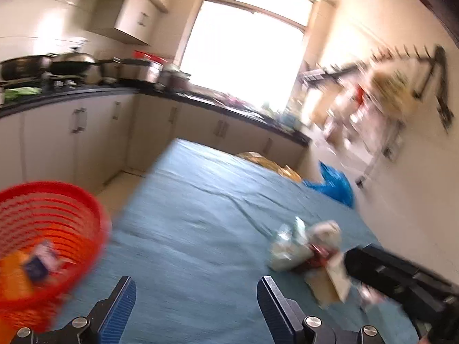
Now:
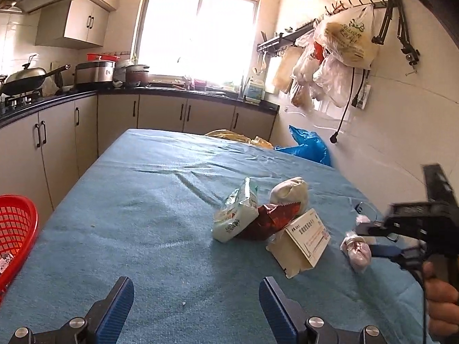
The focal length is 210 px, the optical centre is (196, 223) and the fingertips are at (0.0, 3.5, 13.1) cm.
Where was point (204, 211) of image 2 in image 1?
[259, 240]
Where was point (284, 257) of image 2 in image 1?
[319, 290]
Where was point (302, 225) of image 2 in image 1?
[336, 266]
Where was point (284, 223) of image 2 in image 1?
[324, 262]
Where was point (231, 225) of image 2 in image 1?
[287, 258]
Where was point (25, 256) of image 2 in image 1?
[99, 256]
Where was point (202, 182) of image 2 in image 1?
[254, 212]
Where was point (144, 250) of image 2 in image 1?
[214, 269]
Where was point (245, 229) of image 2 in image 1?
[299, 265]
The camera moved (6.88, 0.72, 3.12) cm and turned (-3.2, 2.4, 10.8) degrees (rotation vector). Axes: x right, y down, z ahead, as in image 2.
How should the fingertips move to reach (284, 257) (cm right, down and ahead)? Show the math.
Same point in image 1: (319, 290)
Lens distortion: too large to triangulate
Depth ≈ 20.2 cm
Right of the camera ≈ 9.1 cm
Down from the camera ≈ 3.4 cm
From the fingertips = (right, down, depth) − fingertips = (9.1, 3.4, 20.2) − (0.0, 3.5, 13.1) = (9.1, -0.1, 7.1) cm
Between the fingers? no
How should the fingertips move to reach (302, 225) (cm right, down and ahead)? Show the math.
Same point in image 1: (336, 266)
Lens distortion: too large to triangulate
Depth ≈ 21.9 cm
Right of the camera ≈ 12.1 cm
Down from the camera ≈ 0.2 cm
From the fingertips = (right, down, depth) − fingertips = (12.1, 0.2, 21.9) − (0.0, 3.5, 13.1) = (12.1, -3.3, 8.8) cm
Between the fingers? no
